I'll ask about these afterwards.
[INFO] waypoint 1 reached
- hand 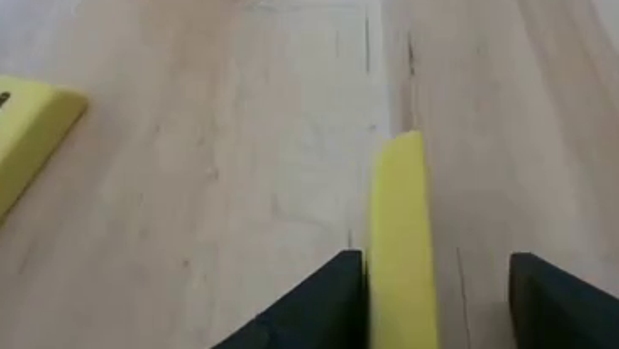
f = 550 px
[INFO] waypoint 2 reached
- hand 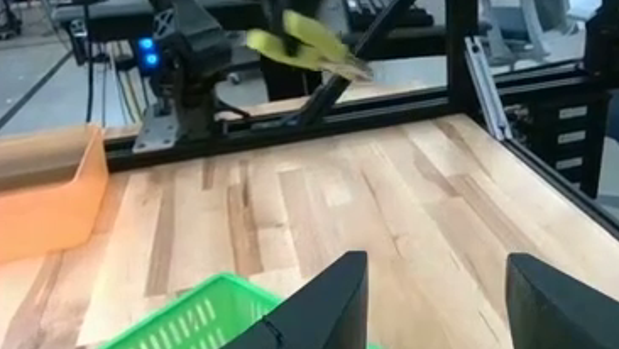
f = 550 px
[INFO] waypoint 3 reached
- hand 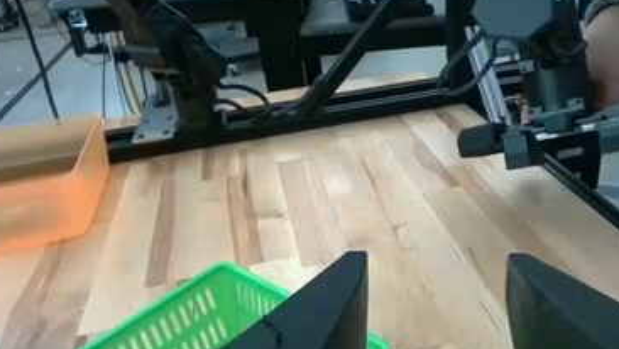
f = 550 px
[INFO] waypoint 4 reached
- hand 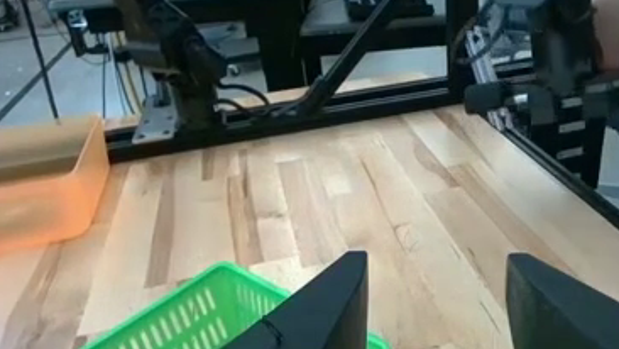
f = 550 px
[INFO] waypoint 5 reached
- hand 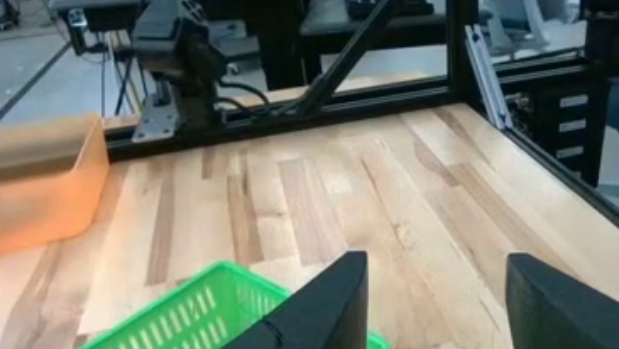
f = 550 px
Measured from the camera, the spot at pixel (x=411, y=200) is 541 mm away.
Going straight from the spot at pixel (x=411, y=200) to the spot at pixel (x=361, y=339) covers 458 mm.
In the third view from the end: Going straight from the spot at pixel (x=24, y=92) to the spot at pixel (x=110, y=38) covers 2927 mm.
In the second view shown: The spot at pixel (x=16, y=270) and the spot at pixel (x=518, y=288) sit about 551 mm from each other.
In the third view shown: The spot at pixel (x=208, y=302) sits 386 mm from the camera.
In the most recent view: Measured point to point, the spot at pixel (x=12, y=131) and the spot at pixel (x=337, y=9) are 611 mm apart.
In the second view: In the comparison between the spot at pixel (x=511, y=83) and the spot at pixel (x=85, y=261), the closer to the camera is the spot at pixel (x=85, y=261).
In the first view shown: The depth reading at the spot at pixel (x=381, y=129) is 138 mm.
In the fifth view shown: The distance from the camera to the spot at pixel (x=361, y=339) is 93 mm.
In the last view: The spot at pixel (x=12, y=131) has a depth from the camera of 698 mm.
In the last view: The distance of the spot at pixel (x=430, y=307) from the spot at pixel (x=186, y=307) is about 173 mm.
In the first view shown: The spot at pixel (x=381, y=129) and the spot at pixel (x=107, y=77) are 73 mm apart.
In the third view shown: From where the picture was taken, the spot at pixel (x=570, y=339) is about 72 mm away.
